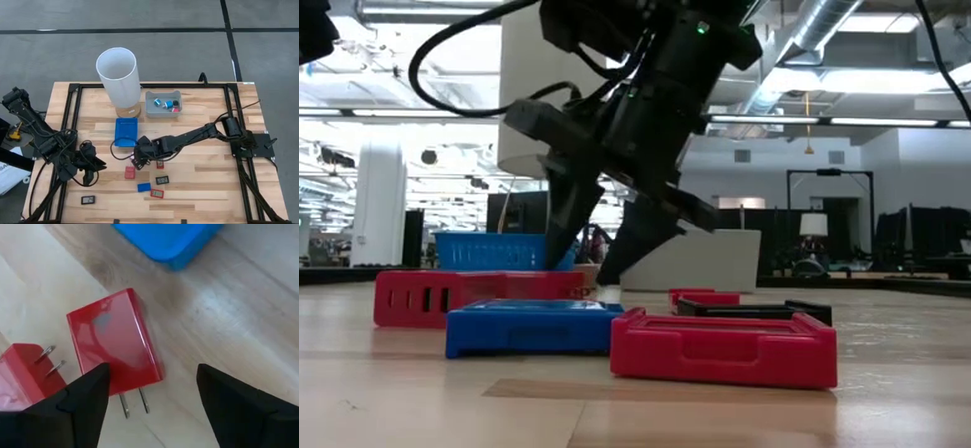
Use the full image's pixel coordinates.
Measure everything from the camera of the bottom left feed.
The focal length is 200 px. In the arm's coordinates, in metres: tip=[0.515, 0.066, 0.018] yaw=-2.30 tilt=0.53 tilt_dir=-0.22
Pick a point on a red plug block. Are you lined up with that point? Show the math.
Red plug block: at (114, 340)
Spot straight below the gripper: (155, 371)
Gap right in the picture ≈ -0.021 m
Gap up in the picture ≈ 0.017 m
Picture right, in the arm's axes = (cos(yaw), sin(yaw)) = (cos(-2.30), sin(-2.30)) = (-0.666, -0.746)
Picture up, in the arm's axes = (-sin(yaw), cos(yaw)) = (0.746, -0.666)
Move = gap right × picture right + gap up × picture up = -0.021 × (-0.666, -0.746) + 0.017 × (0.746, -0.666) = (0.027, 0.004) m
New position = tip + move = (0.515, 0.066) + (0.027, 0.004) = (0.542, 0.070) m
Length of the move = √(0.027² + 0.004²) = 0.027 m
Lined up (within 0.02 m)? 0.027 ≥ 0.02, so no
